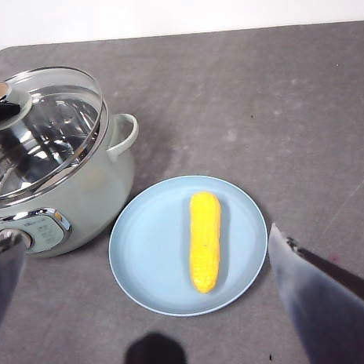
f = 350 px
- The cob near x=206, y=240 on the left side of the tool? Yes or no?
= no
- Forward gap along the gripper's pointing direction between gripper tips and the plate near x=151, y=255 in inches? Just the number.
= 11
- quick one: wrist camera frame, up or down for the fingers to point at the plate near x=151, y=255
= down
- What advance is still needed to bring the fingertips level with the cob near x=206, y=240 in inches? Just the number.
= 10
